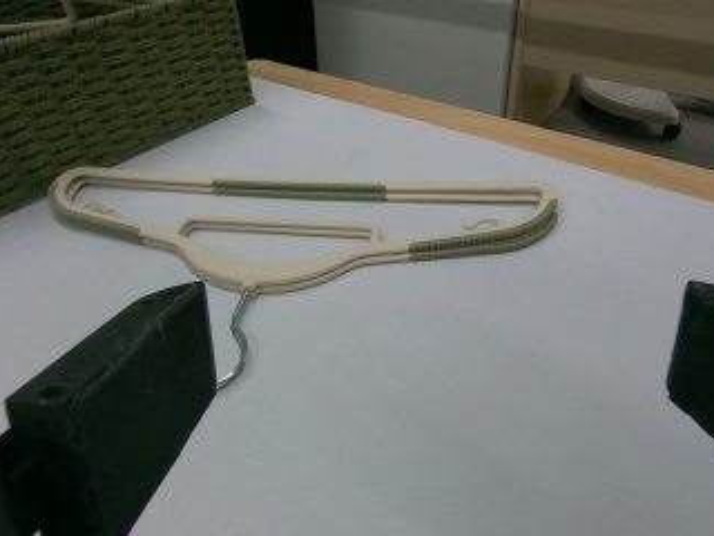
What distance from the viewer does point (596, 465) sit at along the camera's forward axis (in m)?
0.21

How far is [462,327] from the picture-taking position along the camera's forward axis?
0.29m

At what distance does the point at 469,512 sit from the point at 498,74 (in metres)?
1.48

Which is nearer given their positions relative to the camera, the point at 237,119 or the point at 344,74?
the point at 237,119

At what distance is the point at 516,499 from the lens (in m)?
0.21

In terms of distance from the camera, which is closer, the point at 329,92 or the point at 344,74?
the point at 329,92

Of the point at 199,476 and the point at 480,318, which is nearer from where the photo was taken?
the point at 199,476

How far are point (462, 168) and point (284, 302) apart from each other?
20.8 centimetres

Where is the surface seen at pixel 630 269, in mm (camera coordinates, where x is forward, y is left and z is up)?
(310, -183, -1)

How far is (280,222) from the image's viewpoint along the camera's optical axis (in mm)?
373

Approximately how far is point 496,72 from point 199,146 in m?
1.22

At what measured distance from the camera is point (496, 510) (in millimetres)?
206

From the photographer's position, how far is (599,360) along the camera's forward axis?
0.845 feet

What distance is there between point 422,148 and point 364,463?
311mm

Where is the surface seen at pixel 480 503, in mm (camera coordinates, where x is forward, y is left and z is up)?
(209, -55, -103)

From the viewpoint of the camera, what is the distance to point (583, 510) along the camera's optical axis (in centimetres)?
20.1

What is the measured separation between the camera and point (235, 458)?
0.778ft
